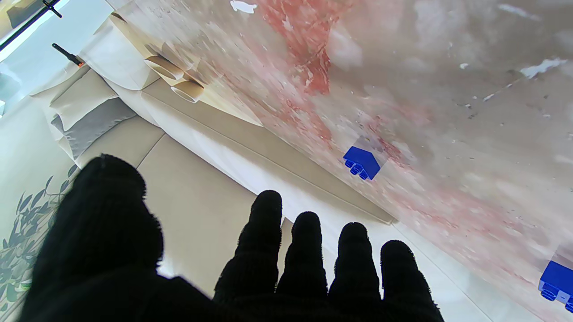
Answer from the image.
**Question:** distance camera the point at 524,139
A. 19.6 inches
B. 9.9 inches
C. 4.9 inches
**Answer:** C

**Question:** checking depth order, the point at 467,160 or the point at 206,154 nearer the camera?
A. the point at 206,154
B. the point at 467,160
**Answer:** B

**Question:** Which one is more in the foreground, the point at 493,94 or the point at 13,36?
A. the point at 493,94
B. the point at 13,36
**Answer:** A

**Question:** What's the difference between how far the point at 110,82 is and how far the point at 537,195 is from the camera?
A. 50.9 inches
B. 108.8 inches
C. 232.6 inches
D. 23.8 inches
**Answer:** D

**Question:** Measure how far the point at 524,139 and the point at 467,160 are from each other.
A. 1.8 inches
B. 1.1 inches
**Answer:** A

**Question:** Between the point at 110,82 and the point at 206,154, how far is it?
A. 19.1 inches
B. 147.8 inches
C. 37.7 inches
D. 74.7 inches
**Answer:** A

